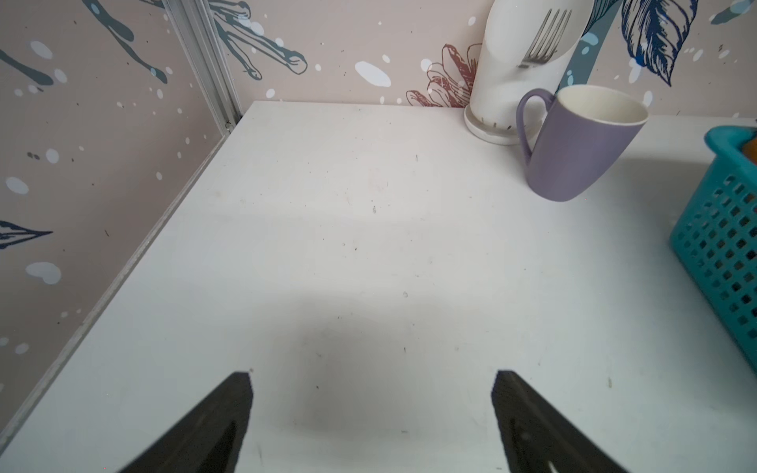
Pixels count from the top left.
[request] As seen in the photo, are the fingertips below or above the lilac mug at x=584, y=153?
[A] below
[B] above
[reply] A
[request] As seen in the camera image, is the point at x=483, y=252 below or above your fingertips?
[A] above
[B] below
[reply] A
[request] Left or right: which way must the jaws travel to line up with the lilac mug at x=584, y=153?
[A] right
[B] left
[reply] A
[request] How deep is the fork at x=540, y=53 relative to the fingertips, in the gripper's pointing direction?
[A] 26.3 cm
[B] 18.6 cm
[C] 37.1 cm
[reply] A
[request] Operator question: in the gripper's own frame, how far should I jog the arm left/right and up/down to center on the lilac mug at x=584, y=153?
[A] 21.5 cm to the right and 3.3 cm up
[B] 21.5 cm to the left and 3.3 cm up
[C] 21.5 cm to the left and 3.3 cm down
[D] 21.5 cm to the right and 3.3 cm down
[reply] A
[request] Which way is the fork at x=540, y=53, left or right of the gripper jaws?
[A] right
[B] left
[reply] A
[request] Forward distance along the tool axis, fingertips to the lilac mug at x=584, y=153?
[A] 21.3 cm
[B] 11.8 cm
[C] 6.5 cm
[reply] A
